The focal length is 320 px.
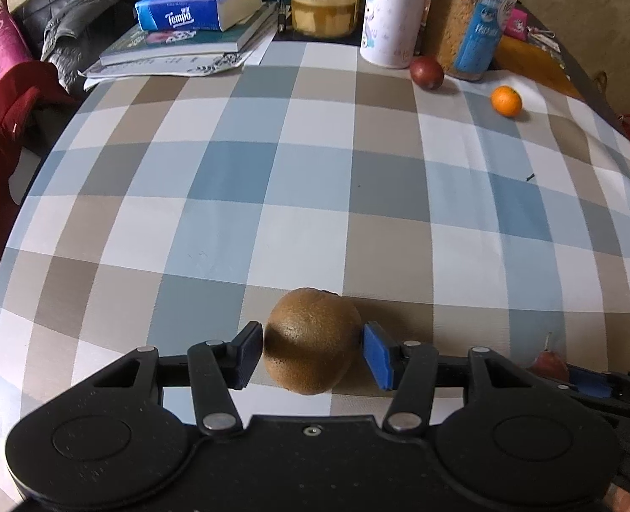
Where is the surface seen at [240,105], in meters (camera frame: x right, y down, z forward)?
(-0.074, -0.149, 0.281)

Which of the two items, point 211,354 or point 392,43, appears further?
point 392,43

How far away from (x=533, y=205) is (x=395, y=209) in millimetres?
145

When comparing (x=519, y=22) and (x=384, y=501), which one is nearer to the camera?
(x=384, y=501)

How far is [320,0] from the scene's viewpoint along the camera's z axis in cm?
28.5

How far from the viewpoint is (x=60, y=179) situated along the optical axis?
9.78 inches

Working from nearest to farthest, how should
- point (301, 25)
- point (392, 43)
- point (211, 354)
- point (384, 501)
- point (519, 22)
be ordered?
point (384, 501) < point (211, 354) < point (392, 43) < point (301, 25) < point (519, 22)

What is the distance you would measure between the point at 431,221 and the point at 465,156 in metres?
0.090

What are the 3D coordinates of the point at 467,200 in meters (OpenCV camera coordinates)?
(0.128, -0.046, 0.240)

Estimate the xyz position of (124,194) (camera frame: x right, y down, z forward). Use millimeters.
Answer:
(-169, -55, 238)

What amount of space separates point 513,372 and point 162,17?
51.8cm

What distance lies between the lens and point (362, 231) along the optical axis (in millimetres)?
225

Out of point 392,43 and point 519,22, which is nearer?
point 392,43

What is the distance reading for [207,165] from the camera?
249mm

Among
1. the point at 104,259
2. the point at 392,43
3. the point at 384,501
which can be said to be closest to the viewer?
the point at 384,501

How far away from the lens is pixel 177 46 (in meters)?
0.315

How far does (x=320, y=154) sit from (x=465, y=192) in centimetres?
12.8

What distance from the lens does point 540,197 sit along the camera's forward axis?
246 millimetres

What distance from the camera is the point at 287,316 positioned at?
150mm

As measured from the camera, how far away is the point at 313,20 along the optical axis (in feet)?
1.020

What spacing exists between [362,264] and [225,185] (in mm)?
124

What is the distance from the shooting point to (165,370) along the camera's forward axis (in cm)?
9.2

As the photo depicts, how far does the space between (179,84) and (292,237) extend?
24.5 cm
